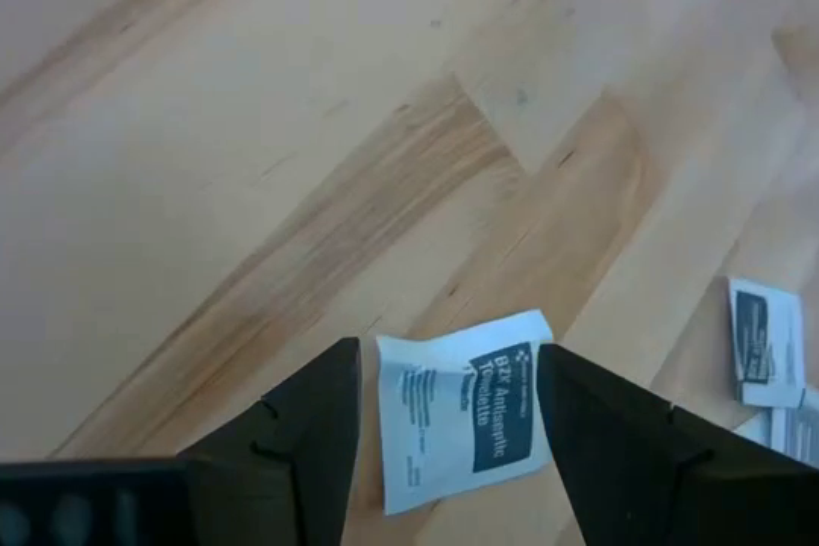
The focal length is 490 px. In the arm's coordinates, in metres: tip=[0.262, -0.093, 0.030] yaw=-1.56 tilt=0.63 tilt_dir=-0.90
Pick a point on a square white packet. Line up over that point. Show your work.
Square white packet: at (463, 408)
Going straight down, the gripper lands at: (400, 350)
Offset right in the picture ≈ 0.019 m
Offset up in the picture ≈ -0.018 m
Picture right, in the arm's axes = (cos(yaw), sin(yaw)) = (cos(-1.56), sin(-1.56)) = (0.011, -1.000)
Picture up, in the arm's axes = (-sin(yaw), cos(yaw)) = (1.000, 0.011)
Move = offset right · picture right + offset up · picture up = 0.019 · (0.011, -1.000) + (-0.018) · (1.000, 0.011) = (-0.018, -0.019) m
Goal = tip + move = (0.262, -0.093) + (-0.018, -0.019) = (0.244, -0.112) m
Length of the move = √((-0.018)² + (-0.019)²) = 0.026 m
Lined up before moving (within 0.02 m)? 0.026 ≥ 0.02, so no
